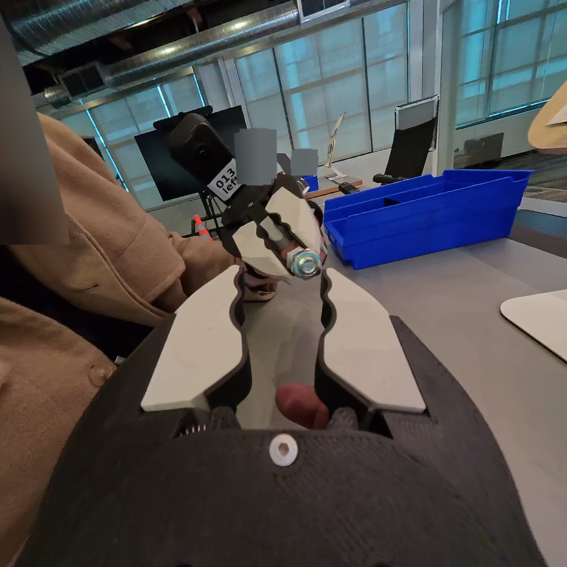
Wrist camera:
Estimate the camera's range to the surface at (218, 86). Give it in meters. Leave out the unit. 4.154
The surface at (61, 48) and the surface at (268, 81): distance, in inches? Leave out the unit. 114.8
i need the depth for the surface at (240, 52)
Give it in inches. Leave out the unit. 157.2
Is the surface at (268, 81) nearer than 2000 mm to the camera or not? No
